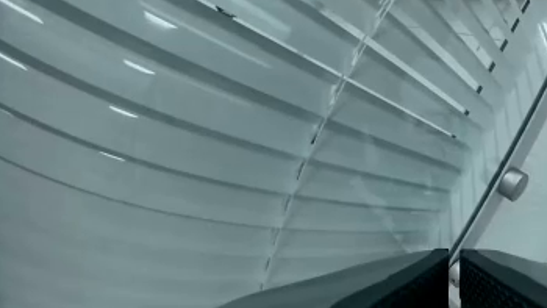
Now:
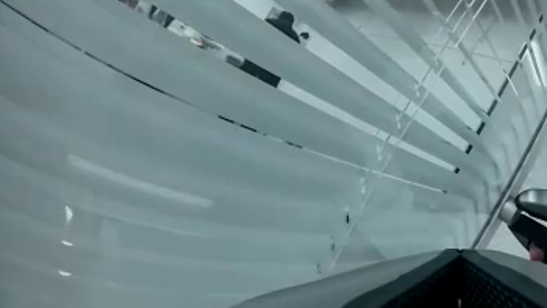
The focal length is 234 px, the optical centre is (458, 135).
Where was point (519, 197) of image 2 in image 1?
moved
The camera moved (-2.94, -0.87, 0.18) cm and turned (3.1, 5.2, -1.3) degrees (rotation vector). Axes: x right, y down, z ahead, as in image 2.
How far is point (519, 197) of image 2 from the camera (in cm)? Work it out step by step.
In image 1: it moved, so can't triangulate
Depth by eye ≈ 24.2 cm
